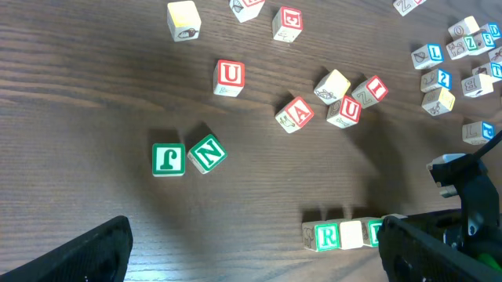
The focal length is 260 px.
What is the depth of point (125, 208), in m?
0.252
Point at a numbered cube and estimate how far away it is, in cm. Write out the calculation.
Position in the image: (168, 157)
Edge pixels: (152, 160), (184, 160)
Size in the image = 184 − 152 = 32 px
Real size ≈ 3.0 cm
Depth = focal length × real size ÷ size in the image = 260 × 3.0 ÷ 32 = 24.4 cm
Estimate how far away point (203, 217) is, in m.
0.274
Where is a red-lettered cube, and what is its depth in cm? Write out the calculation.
Position in the image: (229, 75)
Edge pixels: (229, 61), (229, 95)
Size in the image = 95 − 61 = 34 px
Real size ≈ 3.9 cm
Depth = focal length × real size ÷ size in the image = 260 × 3.9 ÷ 34 = 29.8 cm
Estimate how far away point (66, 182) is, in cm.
24.0
